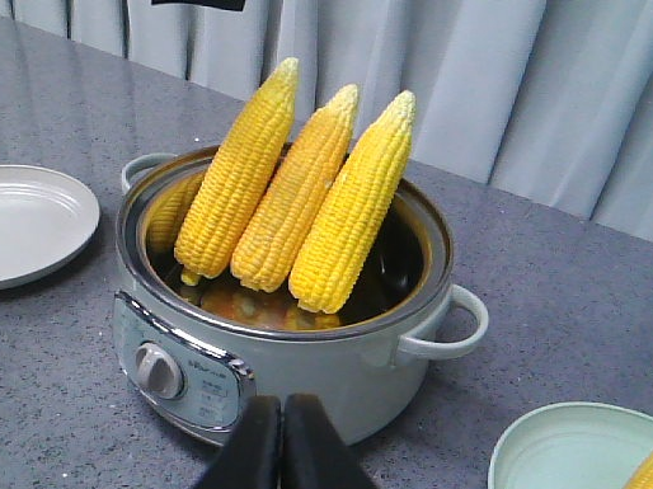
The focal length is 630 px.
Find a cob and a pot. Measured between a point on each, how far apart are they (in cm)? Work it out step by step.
Cob: pixel (240, 170), depth ≈ 48.1 cm
Pot: pixel (215, 343), depth ≈ 37.3 cm
Gap in the image plane ≈ 12.4 cm
Depth gap = 48.1 - 37.3 = 10.8 cm
Distance = sqrt(gap in the image plane^2 + depth gap^2) = sqrt(12.4^2 + 10.8^2) = 16.4 cm
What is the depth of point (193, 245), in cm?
49.1
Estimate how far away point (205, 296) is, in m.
0.519
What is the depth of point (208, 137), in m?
0.813
